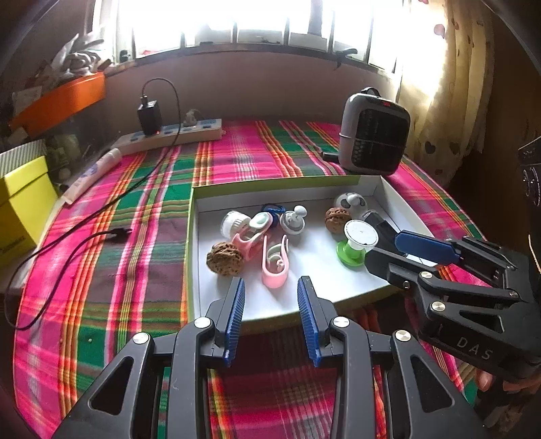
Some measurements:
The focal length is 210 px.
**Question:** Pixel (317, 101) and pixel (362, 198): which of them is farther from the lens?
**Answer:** Pixel (317, 101) lies farther out.

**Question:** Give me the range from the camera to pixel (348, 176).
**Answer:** It's roughly 24.0 centimeters from the lens.

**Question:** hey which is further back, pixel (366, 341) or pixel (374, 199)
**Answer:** Looks like pixel (374, 199).

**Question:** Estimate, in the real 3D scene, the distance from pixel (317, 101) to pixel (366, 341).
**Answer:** Best guess: 63.3 centimeters.

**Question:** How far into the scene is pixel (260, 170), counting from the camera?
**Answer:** 29.9 centimeters from the camera.

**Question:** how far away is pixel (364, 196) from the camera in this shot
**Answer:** Its depth is about 27.0 centimeters.

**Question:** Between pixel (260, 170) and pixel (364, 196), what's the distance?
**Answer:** Around 15.5 centimeters.

